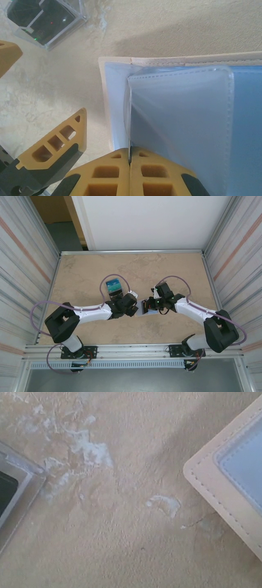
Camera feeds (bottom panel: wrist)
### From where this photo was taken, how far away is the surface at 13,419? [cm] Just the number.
18.0

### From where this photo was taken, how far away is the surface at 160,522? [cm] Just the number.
15.3

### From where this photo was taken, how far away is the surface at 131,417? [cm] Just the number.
16.4

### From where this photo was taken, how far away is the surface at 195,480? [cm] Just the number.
14.6

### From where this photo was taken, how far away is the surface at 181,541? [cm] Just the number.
15.0

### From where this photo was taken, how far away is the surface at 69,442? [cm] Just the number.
17.0

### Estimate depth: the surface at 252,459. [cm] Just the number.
13.3

